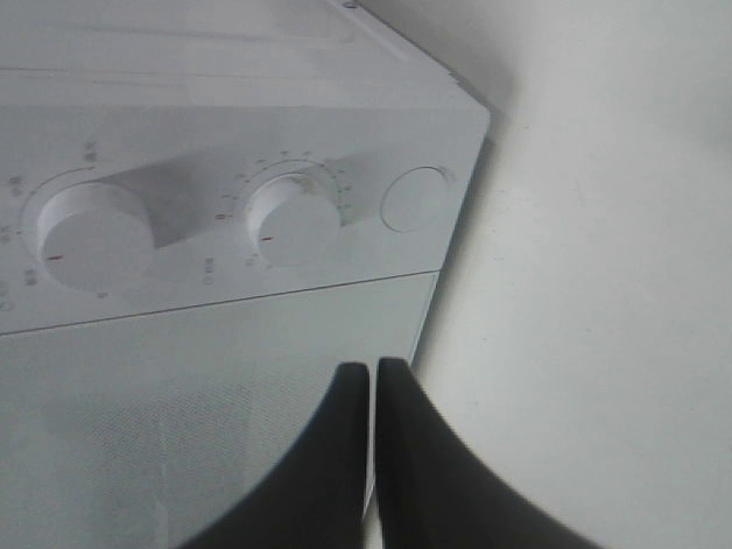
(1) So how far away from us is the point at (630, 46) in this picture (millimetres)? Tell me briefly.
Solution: Depth: 215 millimeters.
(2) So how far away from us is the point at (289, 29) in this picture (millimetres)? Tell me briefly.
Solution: Depth: 309 millimeters.
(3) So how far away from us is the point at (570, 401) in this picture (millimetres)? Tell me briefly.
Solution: Depth: 253 millimeters.
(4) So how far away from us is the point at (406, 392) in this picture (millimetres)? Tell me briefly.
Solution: Depth: 103 millimeters.
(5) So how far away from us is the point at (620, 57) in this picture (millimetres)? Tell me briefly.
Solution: Depth: 219 millimeters.
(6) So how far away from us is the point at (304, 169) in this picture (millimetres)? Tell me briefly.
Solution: Depth: 238 millimeters.
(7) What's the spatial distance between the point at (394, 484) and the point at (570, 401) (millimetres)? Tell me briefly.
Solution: Straight line: 188 millimeters.
